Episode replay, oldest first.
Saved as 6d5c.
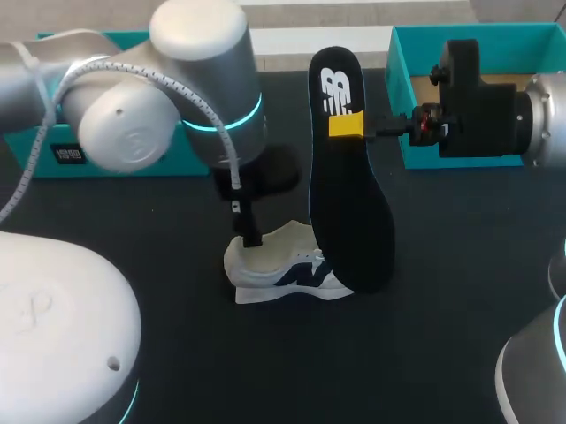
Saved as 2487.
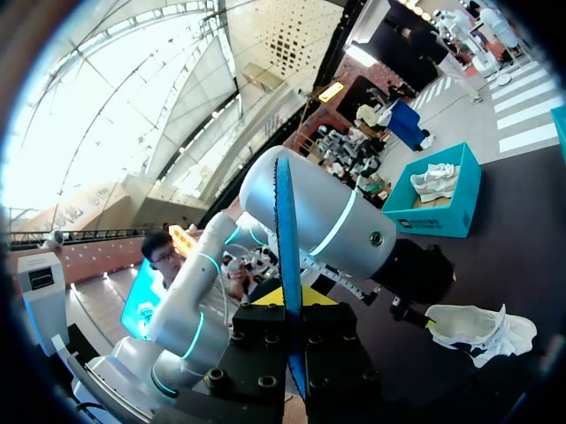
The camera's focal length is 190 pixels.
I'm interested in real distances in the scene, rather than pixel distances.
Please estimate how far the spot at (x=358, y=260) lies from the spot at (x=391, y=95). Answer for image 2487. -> Roughly 23.2 feet
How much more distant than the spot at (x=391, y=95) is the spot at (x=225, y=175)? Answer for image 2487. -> Roughly 7.3 feet
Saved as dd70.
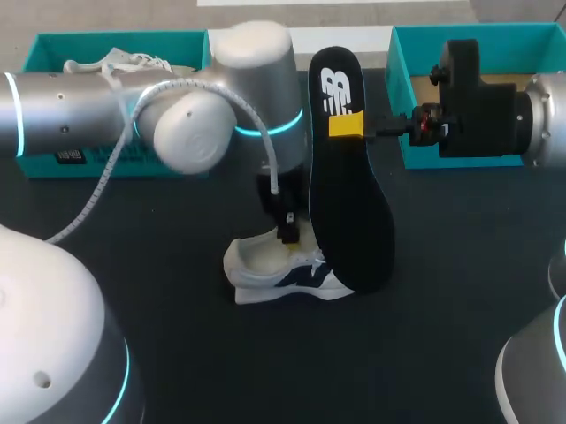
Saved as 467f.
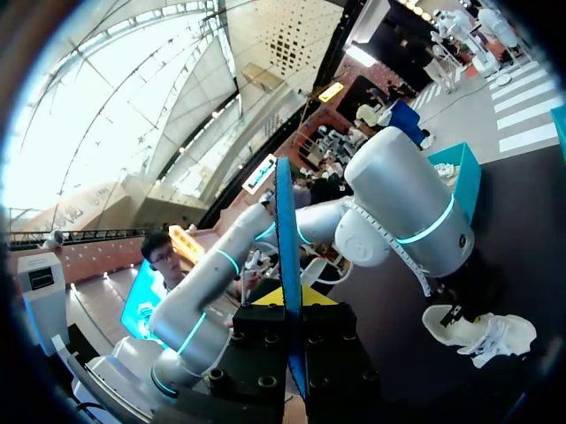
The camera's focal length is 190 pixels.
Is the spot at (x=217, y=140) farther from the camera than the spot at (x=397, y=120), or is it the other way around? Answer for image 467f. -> The spot at (x=217, y=140)
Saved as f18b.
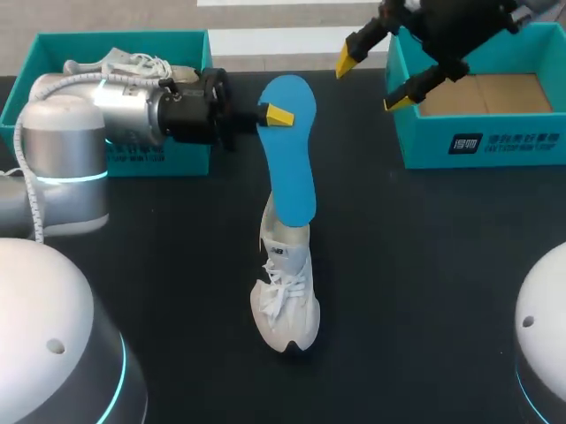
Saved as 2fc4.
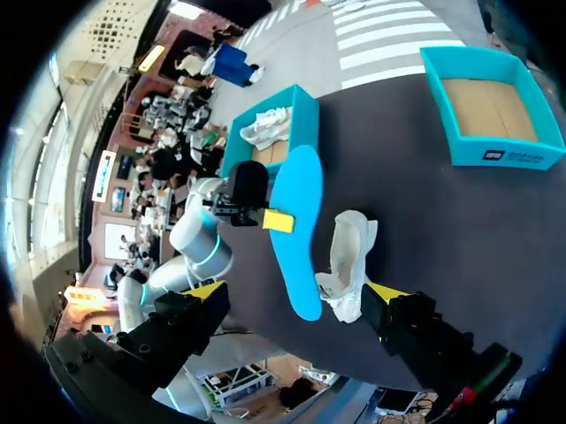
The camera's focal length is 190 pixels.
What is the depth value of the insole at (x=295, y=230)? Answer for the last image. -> Roughly 0.8 feet
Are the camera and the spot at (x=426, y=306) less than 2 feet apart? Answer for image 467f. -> Yes
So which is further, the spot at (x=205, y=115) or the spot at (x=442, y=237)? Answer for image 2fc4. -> The spot at (x=205, y=115)
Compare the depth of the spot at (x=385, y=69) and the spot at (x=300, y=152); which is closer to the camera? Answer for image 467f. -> The spot at (x=385, y=69)
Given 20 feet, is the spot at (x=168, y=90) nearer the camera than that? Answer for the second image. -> Yes
